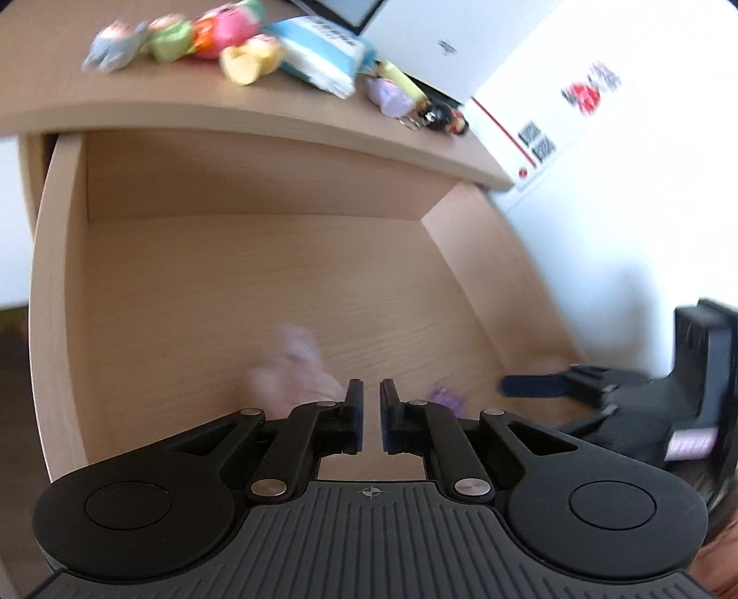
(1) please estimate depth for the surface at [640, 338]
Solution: 325 mm
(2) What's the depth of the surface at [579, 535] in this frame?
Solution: 42 mm
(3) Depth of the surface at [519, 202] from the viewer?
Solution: 379 mm
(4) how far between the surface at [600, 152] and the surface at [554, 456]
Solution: 375 mm
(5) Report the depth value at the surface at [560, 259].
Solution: 371 mm
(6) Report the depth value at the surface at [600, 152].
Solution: 299 mm
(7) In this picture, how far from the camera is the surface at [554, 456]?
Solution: 66 mm
